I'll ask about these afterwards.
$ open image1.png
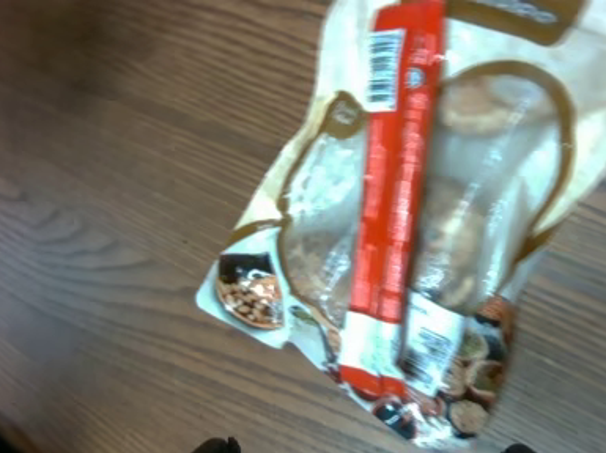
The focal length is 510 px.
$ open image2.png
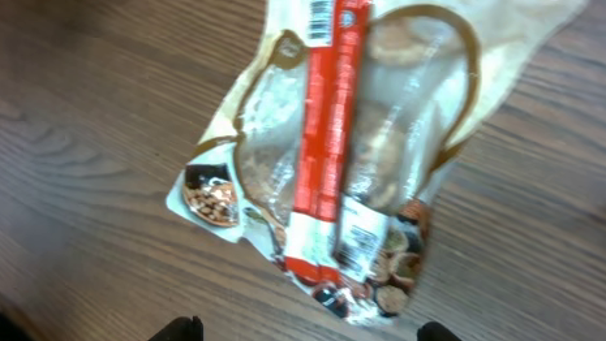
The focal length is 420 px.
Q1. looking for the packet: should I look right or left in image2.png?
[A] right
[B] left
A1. A

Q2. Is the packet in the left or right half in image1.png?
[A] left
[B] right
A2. B

